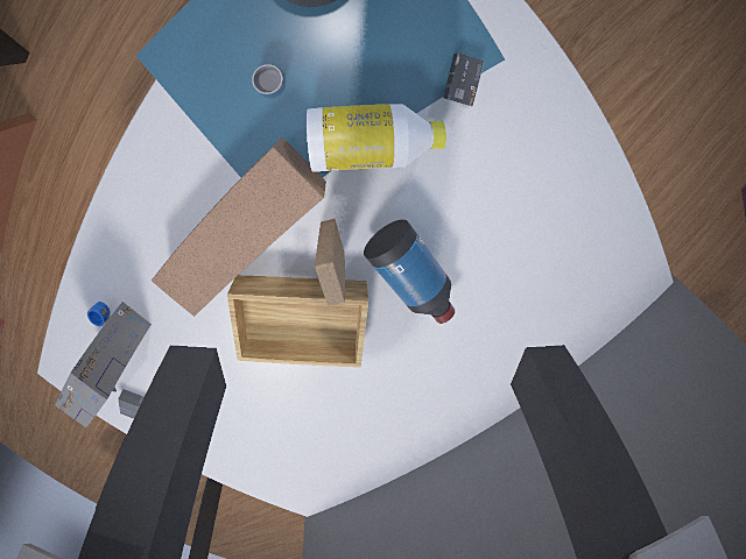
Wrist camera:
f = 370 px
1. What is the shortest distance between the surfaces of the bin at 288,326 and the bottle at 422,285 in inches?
1.2 inches
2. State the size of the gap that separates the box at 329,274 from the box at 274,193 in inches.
1.3 inches
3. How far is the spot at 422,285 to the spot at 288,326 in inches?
8.1 inches
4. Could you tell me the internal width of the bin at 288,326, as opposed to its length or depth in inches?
3.9 inches
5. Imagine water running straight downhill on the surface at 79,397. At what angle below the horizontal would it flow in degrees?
0 degrees
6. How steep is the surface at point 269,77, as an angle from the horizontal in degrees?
0 degrees
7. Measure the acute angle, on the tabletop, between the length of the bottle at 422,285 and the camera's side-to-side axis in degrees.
54 degrees
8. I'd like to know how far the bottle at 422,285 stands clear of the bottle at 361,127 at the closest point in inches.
2.6 inches
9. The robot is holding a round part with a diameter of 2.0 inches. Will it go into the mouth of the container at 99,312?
no
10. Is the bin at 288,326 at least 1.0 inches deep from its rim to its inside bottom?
yes
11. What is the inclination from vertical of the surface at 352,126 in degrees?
61 degrees
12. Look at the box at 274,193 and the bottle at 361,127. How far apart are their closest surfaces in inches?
0.2 inches
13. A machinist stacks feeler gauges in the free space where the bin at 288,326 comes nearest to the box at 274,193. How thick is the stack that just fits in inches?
0.4 inches
